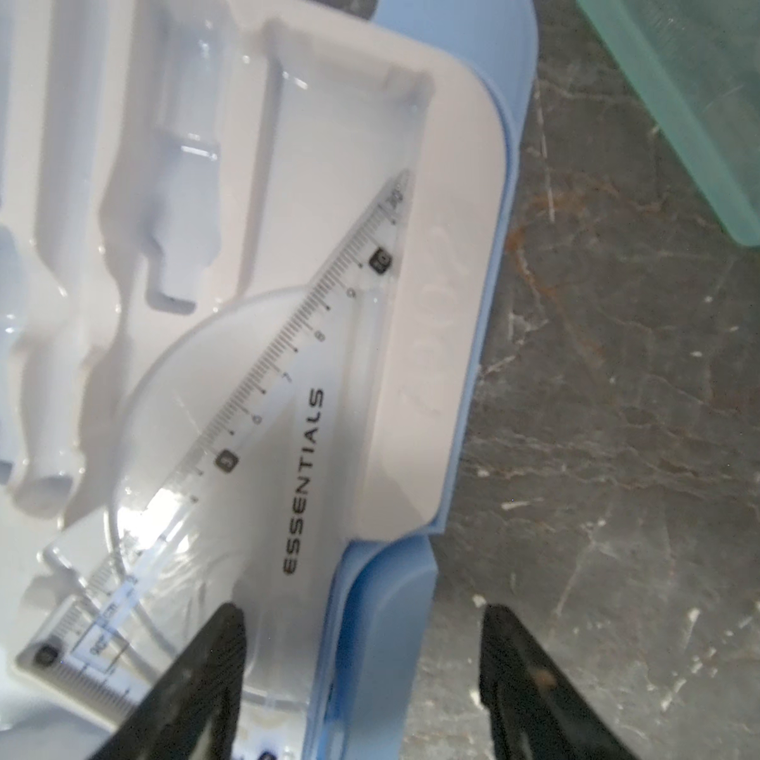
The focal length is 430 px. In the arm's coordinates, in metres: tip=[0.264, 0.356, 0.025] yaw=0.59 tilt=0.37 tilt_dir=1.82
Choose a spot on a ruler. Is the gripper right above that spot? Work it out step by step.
Ruler: pixel (78, 655)
Where the gripper would land: (373, 623)
Error right in the image ≈ -0.061 m
Error up in the image ≈ -0.001 m
Image right, in the arm's axes = (cos(yaw), sin(yaw)) = (cos(0.59), sin(0.59)) = (0.831, 0.556)
Image up, in the arm's axes = (-sin(yaw), cos(yaw)) = (-0.556, 0.831)
Move = error right · image right + error up · image up = -0.061 · (0.831, 0.556) + (-0.001) · (-0.556, 0.831) = (-0.050, -0.035) m
New position = tip + move = (0.264, 0.356) + (-0.050, -0.035) = (0.214, 0.321) m
Length of the move = √((-0.050)² + (-0.035)²) = 0.061 m
Lined up (within 0.02 m)? 0.061 ≥ 0.02, so no
